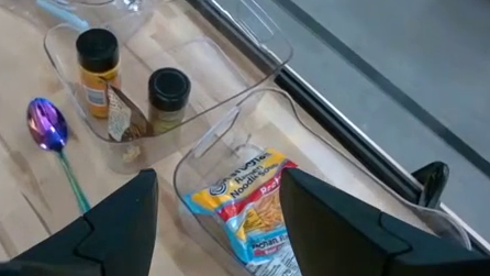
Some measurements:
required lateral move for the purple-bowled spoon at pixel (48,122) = left
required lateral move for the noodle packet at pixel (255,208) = right
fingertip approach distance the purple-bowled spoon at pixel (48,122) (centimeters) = 30
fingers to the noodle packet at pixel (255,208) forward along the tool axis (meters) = 0.21
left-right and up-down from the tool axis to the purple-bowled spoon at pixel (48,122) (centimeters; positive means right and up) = -18, -9
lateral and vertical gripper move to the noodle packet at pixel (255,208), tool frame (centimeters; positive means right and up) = 5, -15
